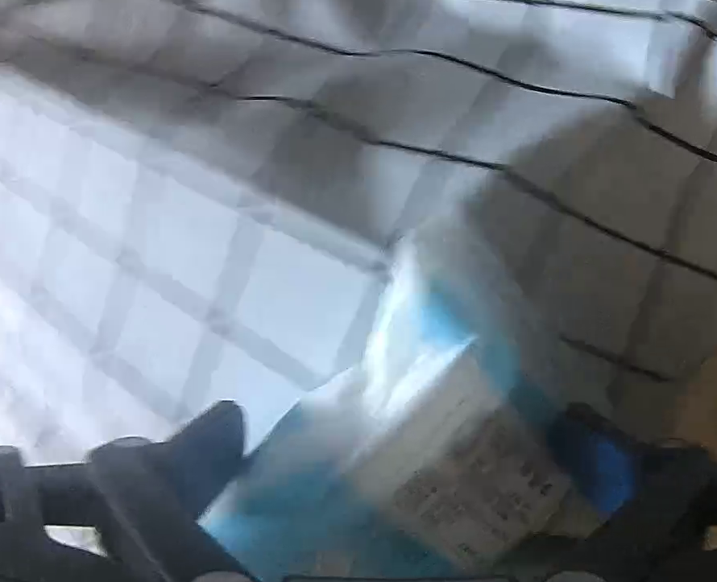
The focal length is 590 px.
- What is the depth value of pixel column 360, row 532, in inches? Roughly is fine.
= 4
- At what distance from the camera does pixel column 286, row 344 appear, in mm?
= 168
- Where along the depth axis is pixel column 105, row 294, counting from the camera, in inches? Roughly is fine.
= 8
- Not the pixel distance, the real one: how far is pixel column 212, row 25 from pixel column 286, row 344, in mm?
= 135
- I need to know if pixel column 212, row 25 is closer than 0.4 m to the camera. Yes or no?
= yes
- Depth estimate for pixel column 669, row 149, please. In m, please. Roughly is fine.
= 0.16
